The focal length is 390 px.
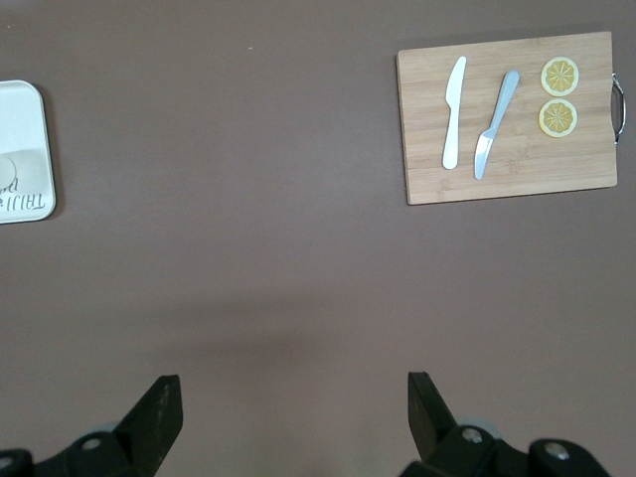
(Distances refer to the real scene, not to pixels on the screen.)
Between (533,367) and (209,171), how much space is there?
619 mm

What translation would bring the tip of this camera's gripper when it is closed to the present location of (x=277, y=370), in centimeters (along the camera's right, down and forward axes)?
(-5.9, 15.5, 46.9)

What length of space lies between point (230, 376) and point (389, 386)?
0.26m

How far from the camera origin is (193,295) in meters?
0.63

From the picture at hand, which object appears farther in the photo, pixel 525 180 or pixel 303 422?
pixel 303 422

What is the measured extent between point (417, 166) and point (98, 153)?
20.06 inches

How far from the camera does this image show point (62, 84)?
608 mm

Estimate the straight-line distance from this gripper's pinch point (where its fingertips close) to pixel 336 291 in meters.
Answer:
0.46

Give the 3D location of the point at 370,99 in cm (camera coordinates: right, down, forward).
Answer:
(7.9, -22.2, 60.7)

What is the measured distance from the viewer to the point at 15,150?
0.61 m

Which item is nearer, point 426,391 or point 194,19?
point 426,391

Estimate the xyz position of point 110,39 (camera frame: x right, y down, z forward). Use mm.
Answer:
(-332, -319, 604)

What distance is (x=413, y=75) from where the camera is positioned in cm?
59.1

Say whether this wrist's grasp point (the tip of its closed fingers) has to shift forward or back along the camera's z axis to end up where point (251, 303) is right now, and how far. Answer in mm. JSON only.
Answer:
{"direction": "forward", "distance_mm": 464}

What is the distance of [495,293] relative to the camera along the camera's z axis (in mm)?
623

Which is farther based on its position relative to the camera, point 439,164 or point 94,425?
point 94,425

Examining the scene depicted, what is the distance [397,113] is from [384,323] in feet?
1.11

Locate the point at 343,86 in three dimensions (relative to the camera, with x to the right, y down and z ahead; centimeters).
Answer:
(3.6, -24.2, 60.6)

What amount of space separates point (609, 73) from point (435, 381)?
0.55m

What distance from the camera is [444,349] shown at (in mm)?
629

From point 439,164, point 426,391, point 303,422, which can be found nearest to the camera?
point 426,391

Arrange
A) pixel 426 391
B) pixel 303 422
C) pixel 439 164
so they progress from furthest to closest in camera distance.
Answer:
1. pixel 303 422
2. pixel 439 164
3. pixel 426 391

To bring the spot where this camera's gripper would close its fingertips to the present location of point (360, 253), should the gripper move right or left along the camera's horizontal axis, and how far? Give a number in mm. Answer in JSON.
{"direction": "right", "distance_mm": 75}

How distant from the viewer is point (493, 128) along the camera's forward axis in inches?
23.29

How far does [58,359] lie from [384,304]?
548 mm

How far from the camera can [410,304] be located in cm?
62.5

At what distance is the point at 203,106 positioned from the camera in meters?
0.61
